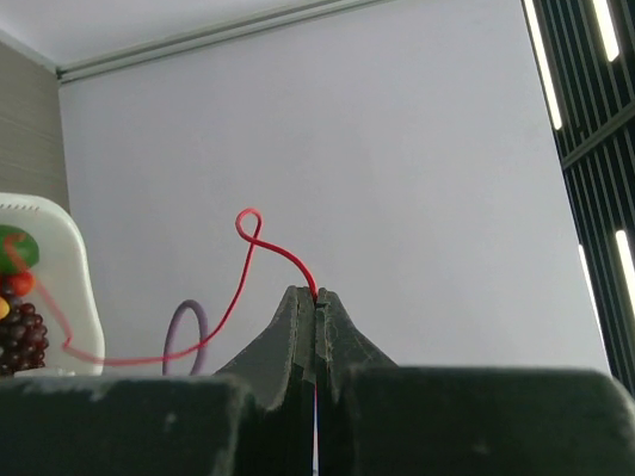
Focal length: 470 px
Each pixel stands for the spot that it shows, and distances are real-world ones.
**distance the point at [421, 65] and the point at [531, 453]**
My estimate is 926 mm.

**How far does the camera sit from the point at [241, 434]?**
The point at [241, 434] sits about 42 mm away.

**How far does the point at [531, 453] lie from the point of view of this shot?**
That's 30 mm.

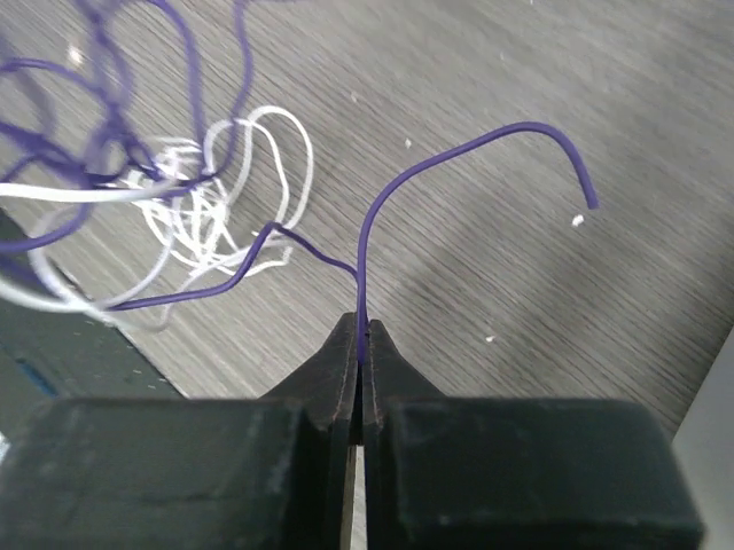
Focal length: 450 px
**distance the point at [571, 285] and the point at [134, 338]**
My estimate is 222 mm.

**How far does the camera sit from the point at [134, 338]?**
The point at [134, 338] sits about 243 mm away.

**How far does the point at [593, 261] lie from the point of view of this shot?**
That's 186 mm.

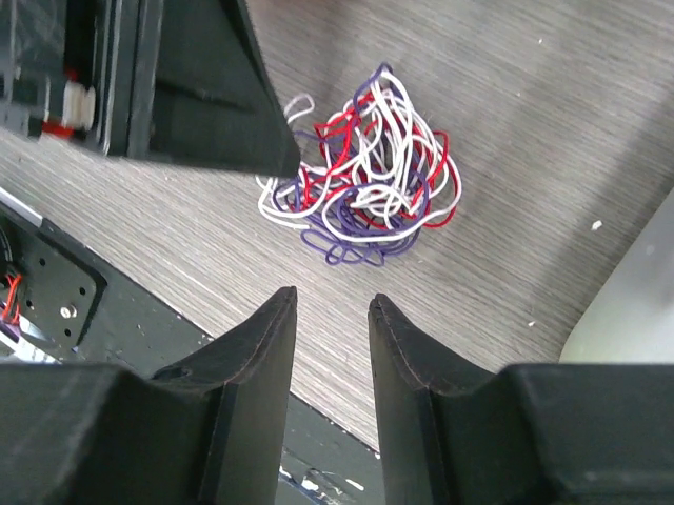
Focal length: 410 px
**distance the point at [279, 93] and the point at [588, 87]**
My estimate is 162 mm.

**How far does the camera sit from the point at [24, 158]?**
The point at [24, 158] sits about 301 mm away.

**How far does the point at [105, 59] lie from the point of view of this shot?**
That's 101 mm.

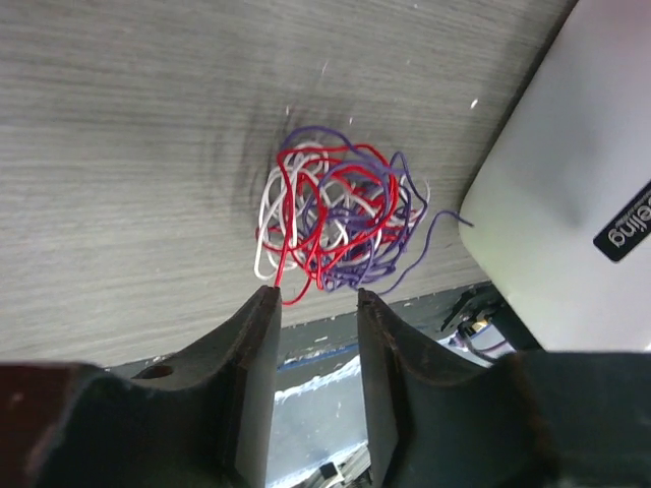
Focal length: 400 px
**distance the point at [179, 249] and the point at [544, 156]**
My estimate is 197 mm.

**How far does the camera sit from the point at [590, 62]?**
The point at [590, 62] sits about 189 mm away.

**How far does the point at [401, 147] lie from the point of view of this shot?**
That's 219 mm.

